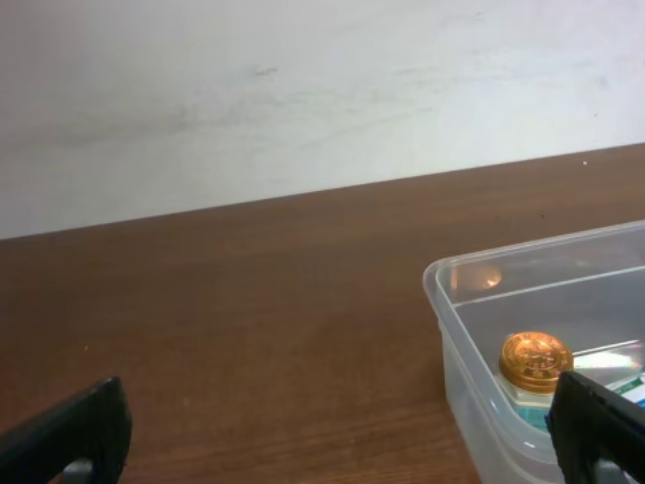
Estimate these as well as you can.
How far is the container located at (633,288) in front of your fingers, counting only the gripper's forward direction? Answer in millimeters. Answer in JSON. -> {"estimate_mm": 173}
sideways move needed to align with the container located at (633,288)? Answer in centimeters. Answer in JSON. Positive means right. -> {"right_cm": 19.2}
